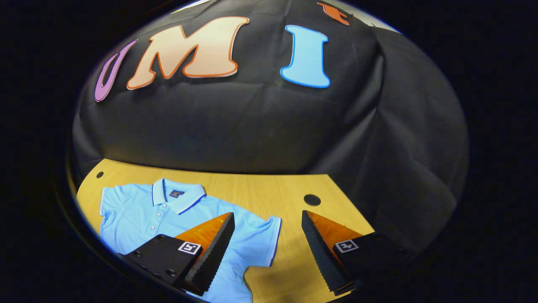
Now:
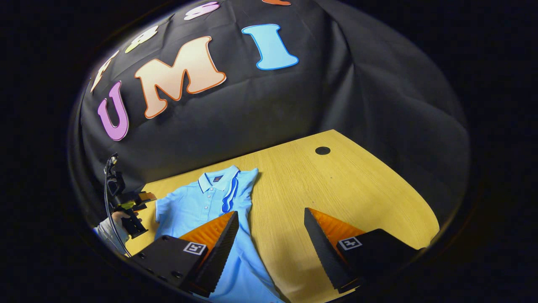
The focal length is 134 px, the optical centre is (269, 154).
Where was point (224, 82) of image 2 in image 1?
[231, 76]
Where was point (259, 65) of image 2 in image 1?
[283, 71]
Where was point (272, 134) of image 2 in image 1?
[259, 160]
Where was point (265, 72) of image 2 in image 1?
[286, 83]
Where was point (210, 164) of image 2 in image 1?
[173, 169]
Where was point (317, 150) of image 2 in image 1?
[306, 198]
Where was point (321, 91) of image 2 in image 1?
[334, 128]
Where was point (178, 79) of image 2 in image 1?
[182, 53]
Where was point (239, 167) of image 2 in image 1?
[207, 188]
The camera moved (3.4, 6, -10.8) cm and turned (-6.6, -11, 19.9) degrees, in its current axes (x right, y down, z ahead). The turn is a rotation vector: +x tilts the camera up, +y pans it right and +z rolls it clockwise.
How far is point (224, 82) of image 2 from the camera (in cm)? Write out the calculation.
Match in image 1: (231, 76)
Lens distortion: too large to triangulate
Estimated depth ≈ 39.4 cm
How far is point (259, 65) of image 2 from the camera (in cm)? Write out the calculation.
Match in image 1: (283, 71)
Lens distortion: too large to triangulate
Estimated depth ≈ 38.4 cm
